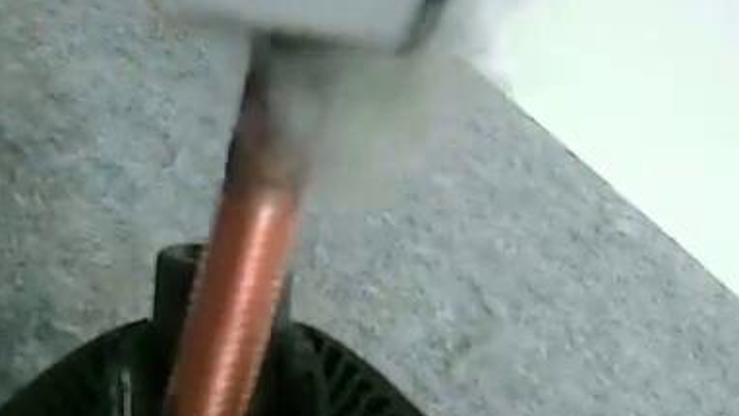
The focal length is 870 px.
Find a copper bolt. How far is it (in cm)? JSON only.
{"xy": [225, 337], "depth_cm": 11.2}
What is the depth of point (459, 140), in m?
0.411
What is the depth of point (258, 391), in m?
0.120
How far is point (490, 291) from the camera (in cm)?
33.6
